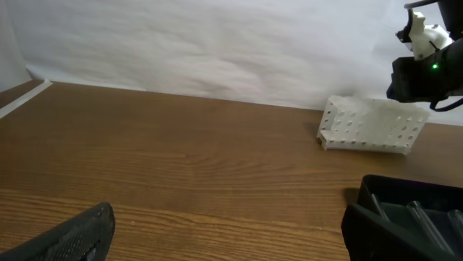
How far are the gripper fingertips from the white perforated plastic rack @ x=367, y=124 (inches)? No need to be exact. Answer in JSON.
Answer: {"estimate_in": 17}
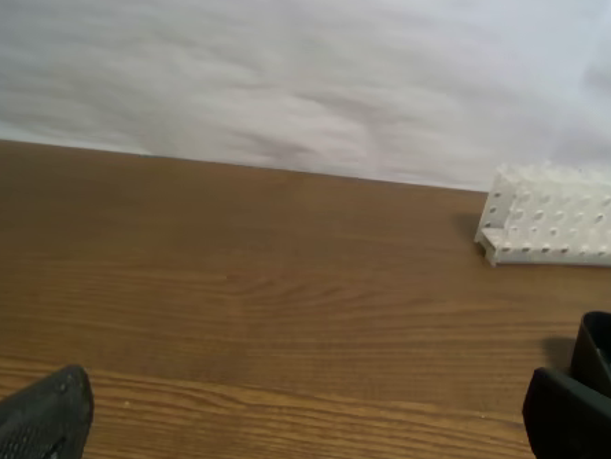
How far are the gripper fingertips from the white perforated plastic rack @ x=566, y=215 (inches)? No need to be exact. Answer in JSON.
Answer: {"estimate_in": 17}
